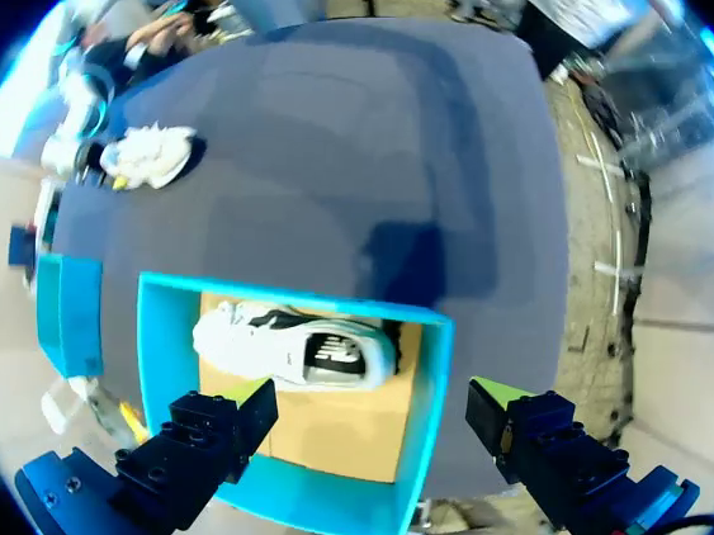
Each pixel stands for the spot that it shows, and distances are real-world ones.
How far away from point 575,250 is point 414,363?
1.259m

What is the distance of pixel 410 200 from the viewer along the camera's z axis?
0.374 metres

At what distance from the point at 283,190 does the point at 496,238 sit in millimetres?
331

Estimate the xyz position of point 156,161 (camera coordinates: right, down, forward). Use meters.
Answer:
(-0.389, -0.208, 0.381)

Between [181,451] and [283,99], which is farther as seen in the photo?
[283,99]

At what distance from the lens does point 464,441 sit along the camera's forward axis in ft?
1.073

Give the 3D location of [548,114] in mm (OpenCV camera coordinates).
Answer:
(363, -305, 358)

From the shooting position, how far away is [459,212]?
36.3cm

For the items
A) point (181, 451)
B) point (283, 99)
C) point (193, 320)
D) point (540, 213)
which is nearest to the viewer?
point (181, 451)

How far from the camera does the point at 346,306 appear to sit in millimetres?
230

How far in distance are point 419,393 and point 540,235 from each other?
0.298m

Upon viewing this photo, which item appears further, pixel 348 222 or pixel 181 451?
pixel 348 222

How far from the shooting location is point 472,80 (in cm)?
38.2

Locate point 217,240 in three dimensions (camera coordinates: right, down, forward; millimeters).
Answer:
(-235, -48, 407)

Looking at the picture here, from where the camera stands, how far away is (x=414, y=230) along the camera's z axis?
0.369 m

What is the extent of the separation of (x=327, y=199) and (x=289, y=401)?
0.308 m

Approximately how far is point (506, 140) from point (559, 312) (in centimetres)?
29.7

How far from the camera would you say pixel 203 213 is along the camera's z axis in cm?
41.7

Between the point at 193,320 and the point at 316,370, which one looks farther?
the point at 193,320

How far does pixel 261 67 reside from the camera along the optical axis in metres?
0.444

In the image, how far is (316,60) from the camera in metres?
0.427

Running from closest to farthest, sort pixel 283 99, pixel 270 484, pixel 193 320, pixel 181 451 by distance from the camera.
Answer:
pixel 181 451 < pixel 270 484 < pixel 193 320 < pixel 283 99

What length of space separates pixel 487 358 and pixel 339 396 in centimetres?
22.2
